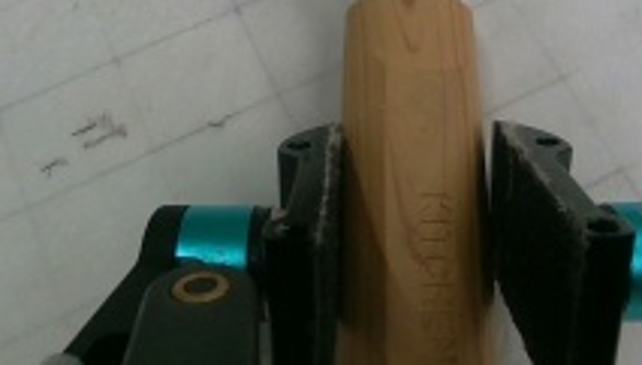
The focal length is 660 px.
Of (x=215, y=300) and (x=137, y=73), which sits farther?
(x=137, y=73)

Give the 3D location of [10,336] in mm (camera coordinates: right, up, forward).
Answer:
(-49, -24, 106)

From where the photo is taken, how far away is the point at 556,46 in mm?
116

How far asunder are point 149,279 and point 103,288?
1.51 inches

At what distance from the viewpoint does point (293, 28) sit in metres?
0.119

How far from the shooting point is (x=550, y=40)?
0.116 metres

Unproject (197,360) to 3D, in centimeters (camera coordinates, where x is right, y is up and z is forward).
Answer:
(-1.0, -1.5, 5.7)

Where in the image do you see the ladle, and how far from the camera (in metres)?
(417, 245), 0.082 metres

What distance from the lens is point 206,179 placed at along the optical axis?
11.2 centimetres

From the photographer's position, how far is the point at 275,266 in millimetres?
67

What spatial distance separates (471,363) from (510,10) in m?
0.068

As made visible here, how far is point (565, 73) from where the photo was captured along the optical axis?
0.114 m

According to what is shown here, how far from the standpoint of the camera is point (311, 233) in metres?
0.067

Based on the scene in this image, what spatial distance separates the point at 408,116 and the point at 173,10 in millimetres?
56

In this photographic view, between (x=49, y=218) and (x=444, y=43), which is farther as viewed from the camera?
(x=49, y=218)

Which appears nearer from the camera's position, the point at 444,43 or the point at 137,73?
the point at 444,43

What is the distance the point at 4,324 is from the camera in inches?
4.21

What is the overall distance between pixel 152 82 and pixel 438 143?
0.057m
